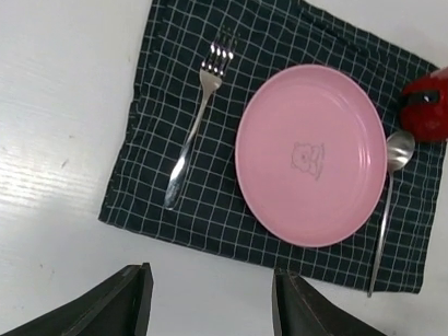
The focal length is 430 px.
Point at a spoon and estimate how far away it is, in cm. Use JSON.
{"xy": [402, 142], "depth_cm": 52.4}
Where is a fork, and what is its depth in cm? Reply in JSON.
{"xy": [212, 69], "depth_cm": 44.6}
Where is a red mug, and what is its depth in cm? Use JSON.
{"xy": [436, 100], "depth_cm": 48.4}
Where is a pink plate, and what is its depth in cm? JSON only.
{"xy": [309, 142], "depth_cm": 49.0}
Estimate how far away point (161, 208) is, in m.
0.43
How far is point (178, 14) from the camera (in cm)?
42.8
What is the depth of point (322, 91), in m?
0.49
